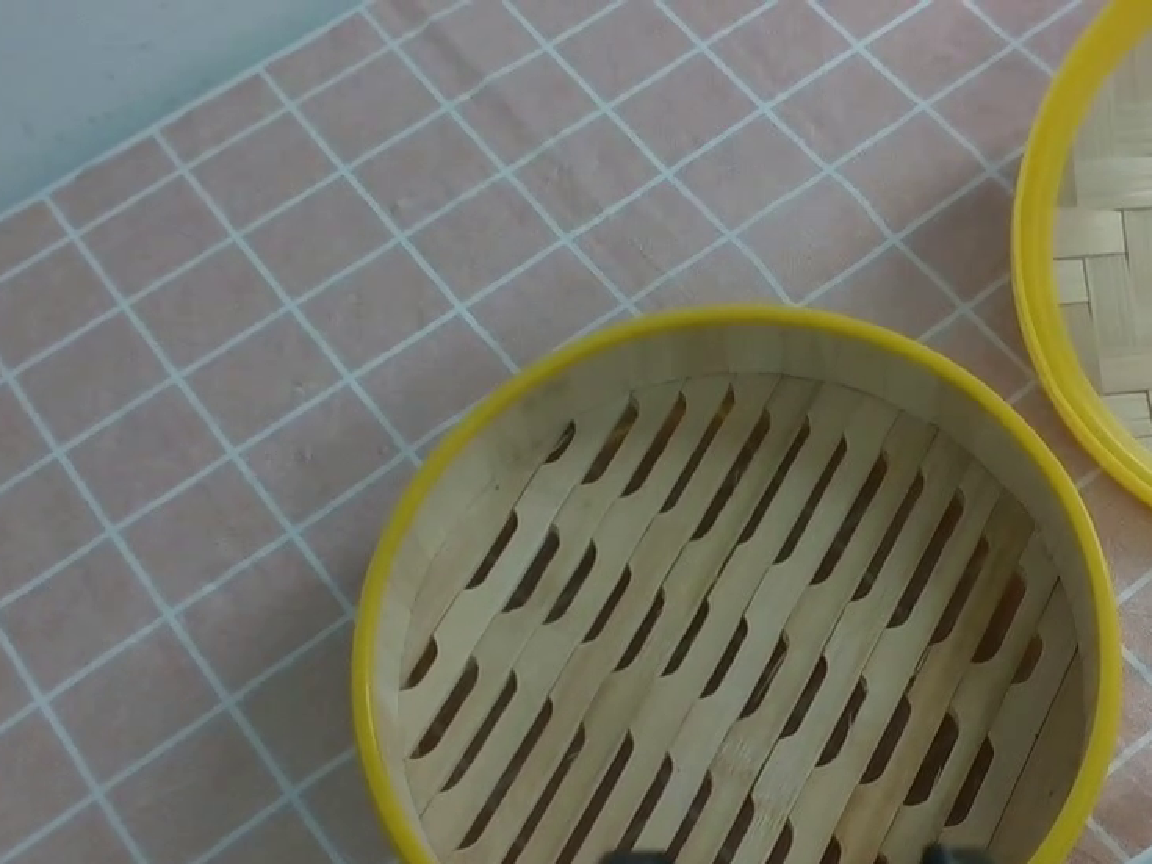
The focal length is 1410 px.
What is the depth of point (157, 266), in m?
0.531
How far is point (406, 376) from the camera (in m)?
0.512
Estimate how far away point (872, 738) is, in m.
0.424
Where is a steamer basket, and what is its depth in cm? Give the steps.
Position in the image: (738, 647)
Edge pixels: (394, 515), (1086, 818)
Size in pixels = √((1086 - 394)² + (818 - 515)²) = 755 px
Real size ≈ 22.2 cm
Distance = focal length · real size / size in pixels = 1410 · 22.2 / 755 = 41.5 cm
